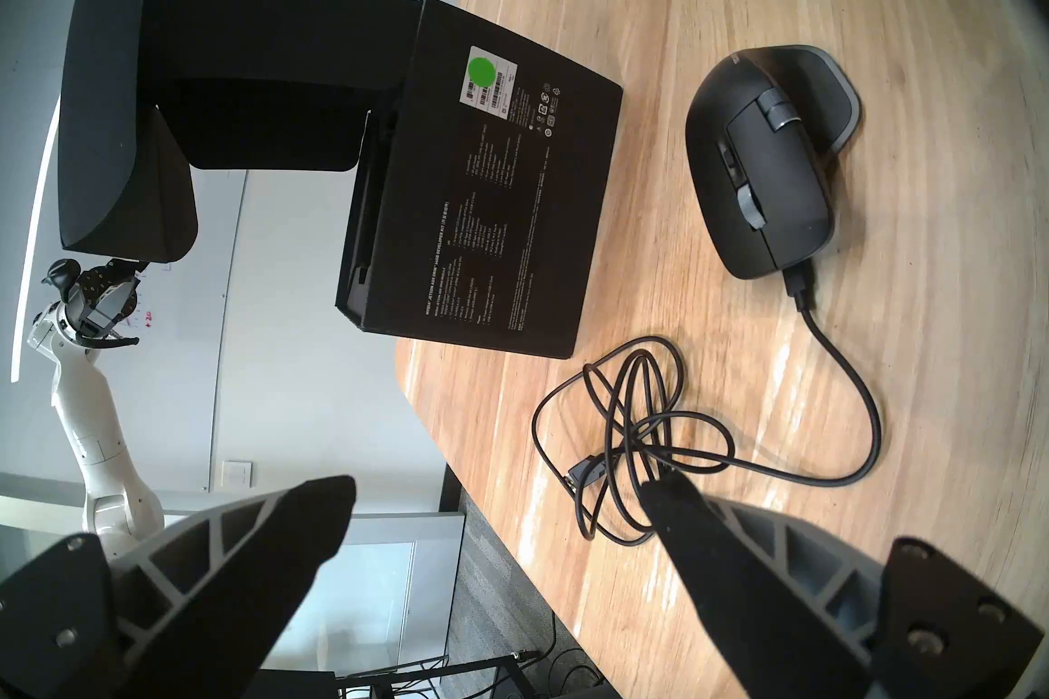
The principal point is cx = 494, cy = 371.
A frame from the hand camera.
camera frame is x right, y down, z forward. where is the black mouse, in inches?
Answer:
(4.3, -3.9, 6.1)
